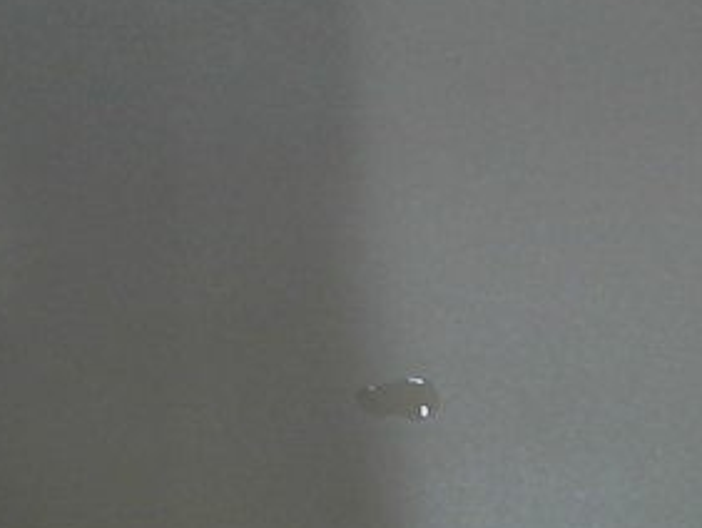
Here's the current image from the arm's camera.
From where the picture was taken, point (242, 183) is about 32 cm away.
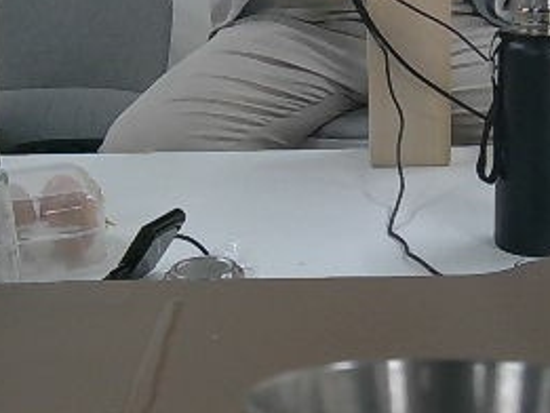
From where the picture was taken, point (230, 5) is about 149 cm away.
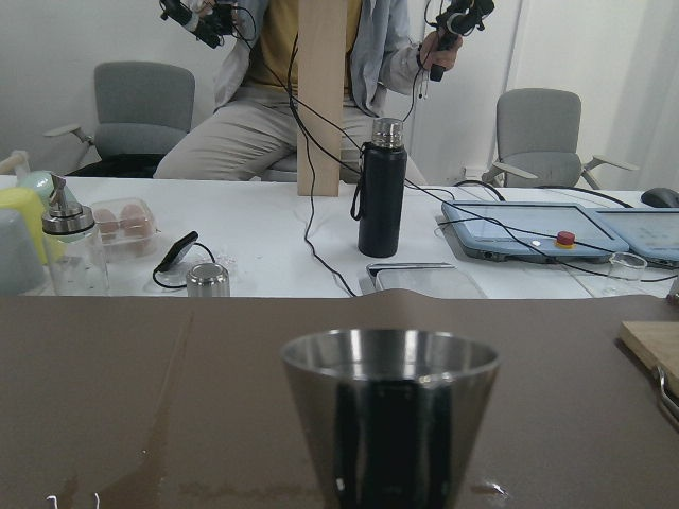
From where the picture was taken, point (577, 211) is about 101 cm away.
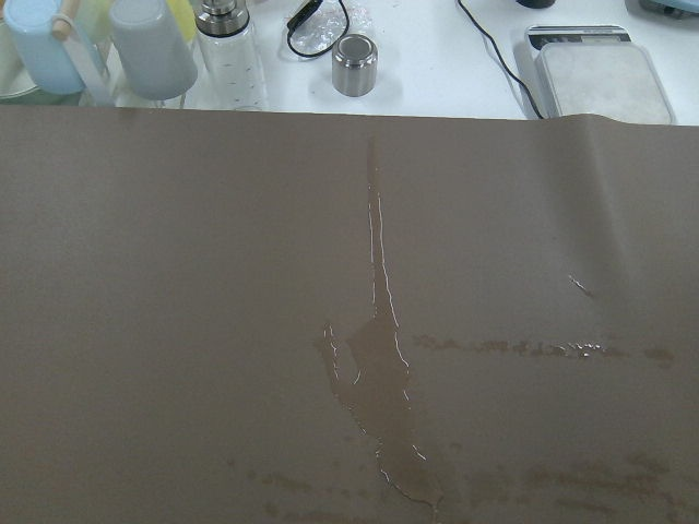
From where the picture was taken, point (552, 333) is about 42 cm away.
